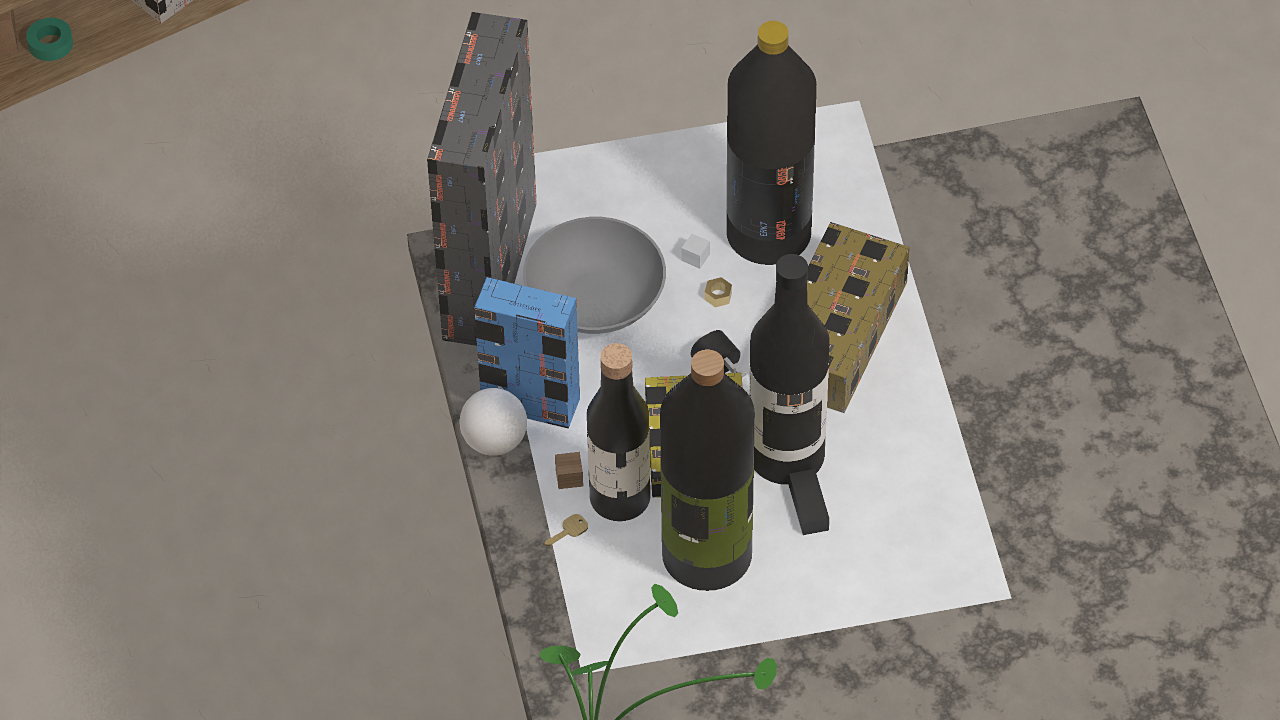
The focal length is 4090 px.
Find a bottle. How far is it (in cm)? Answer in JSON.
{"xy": [770, 149], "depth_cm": 404.7}
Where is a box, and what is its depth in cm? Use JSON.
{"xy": [854, 300], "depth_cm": 409.1}
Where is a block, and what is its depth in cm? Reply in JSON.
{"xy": [569, 470], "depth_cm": 401.5}
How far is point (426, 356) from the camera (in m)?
5.046
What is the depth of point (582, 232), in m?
4.187
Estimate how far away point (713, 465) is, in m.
3.790
